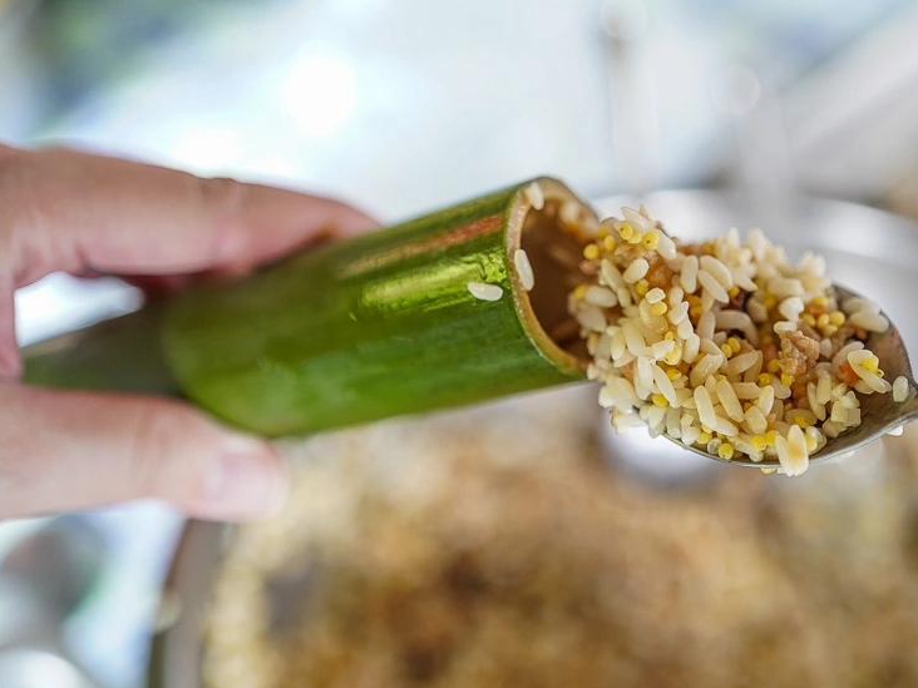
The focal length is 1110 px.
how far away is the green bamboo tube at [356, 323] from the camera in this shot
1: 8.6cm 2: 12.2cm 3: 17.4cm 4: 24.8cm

4

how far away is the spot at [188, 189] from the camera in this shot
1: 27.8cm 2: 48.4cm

1

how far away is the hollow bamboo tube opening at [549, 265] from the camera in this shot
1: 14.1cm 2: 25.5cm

2

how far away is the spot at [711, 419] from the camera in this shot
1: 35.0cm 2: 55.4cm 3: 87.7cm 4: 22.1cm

4

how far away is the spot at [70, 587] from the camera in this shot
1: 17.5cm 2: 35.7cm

2

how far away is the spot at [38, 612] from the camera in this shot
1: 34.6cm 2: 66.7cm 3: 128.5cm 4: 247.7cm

1

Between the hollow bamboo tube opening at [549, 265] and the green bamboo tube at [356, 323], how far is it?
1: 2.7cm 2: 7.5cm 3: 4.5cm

3

